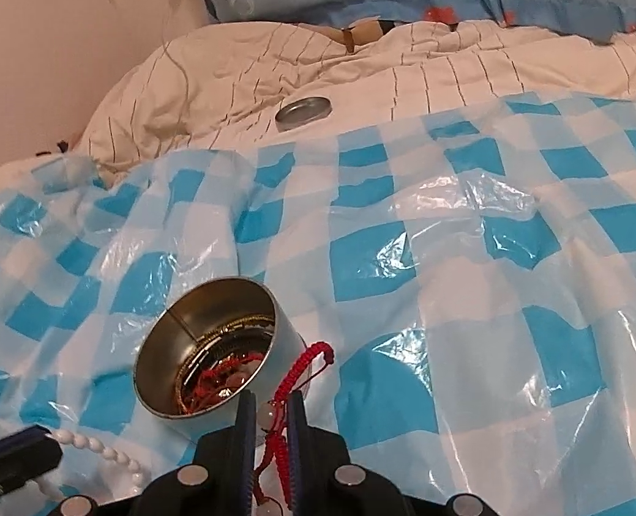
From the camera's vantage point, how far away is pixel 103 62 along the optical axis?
0.88 metres

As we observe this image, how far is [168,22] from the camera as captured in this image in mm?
948

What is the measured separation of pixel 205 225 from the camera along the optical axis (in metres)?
0.31

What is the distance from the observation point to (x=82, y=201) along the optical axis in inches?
18.09

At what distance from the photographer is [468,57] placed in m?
0.57

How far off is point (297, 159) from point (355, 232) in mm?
205

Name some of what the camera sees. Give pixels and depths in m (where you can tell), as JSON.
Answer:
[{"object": "red cord bracelet", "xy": [300, 376]}, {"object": "round metal tin", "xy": [209, 357], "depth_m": 0.236}]

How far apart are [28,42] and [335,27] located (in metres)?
0.81

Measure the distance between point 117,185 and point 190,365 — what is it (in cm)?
38.8

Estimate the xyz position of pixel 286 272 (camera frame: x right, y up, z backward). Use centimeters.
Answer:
(-2.4, -1.1, -28.3)

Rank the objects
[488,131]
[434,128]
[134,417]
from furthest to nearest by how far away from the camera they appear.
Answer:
[434,128], [488,131], [134,417]

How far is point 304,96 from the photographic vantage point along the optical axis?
0.70m

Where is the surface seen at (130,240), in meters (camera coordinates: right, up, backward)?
(-0.182, 0.021, -0.338)

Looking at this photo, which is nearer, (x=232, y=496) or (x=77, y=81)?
(x=232, y=496)

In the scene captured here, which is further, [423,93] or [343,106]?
[343,106]

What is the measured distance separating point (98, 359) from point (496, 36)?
90.7cm

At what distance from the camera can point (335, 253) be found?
0.881 feet

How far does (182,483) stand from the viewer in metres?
0.07
